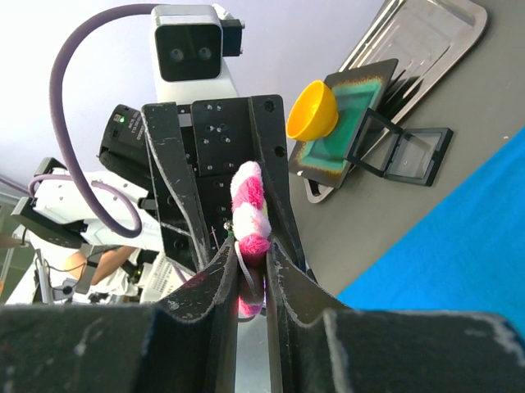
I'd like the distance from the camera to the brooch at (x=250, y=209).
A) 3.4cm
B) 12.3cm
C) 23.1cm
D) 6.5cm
B)
